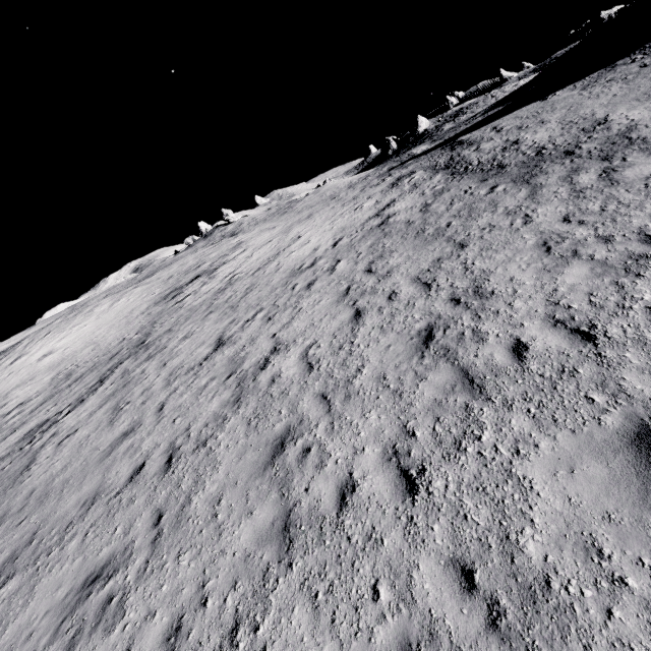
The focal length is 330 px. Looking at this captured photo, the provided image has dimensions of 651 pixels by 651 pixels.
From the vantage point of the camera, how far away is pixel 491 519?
4227 mm

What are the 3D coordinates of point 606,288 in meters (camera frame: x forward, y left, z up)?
(6.50, -5.62, 0.74)

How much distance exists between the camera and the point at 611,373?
5.09 meters

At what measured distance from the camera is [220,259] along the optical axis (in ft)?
84.0

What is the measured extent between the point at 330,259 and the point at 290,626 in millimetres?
12369

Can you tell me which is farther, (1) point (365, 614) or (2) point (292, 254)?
(2) point (292, 254)

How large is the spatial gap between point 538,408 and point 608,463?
1.10 meters

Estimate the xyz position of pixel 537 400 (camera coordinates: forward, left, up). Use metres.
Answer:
(5.25, -3.42, -1.21)

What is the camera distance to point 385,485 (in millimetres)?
5184

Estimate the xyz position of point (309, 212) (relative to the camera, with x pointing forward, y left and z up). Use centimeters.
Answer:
(2862, 139, 997)

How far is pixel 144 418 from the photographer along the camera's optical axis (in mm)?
10070

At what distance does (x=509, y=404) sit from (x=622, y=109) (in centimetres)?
1676

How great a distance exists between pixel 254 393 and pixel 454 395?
509cm

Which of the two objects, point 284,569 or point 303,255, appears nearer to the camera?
point 284,569

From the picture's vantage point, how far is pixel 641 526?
359 centimetres

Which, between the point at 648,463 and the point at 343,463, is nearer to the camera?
the point at 648,463

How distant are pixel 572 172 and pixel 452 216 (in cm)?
400

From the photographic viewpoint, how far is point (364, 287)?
10977 millimetres

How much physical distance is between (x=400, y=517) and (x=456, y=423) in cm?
178

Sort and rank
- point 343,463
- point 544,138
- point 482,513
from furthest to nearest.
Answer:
point 544,138 > point 343,463 > point 482,513

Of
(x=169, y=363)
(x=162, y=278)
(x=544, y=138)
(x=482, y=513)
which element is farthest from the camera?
(x=162, y=278)

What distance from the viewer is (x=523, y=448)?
15.6 ft

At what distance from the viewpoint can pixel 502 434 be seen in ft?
16.5
